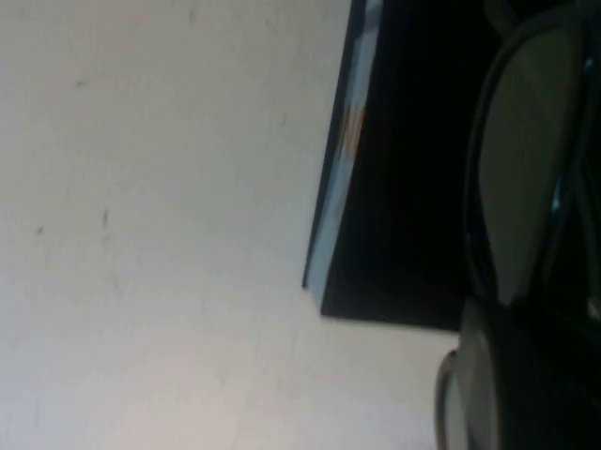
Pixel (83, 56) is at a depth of 0.203 meters.
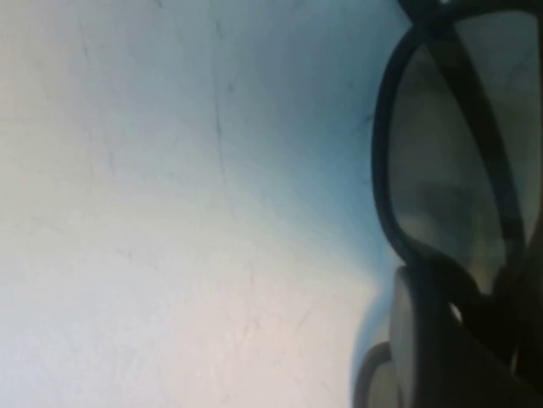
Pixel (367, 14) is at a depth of 0.115 meters.
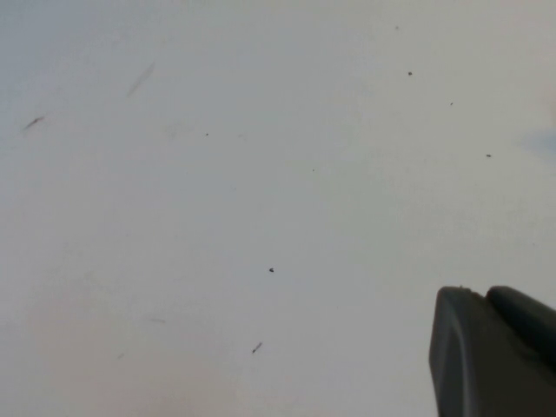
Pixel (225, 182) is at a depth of 0.336 meters.
